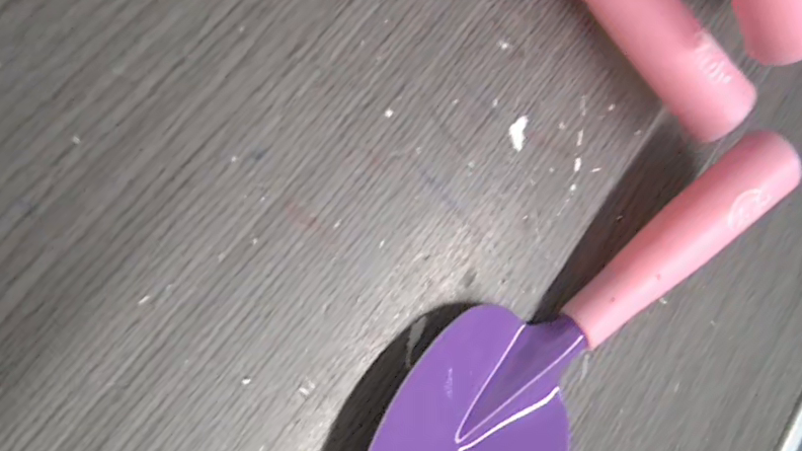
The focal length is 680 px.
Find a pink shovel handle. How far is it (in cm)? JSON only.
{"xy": [737, 191], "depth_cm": 23.7}
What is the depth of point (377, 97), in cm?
20.3
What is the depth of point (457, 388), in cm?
21.3
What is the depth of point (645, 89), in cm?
26.0
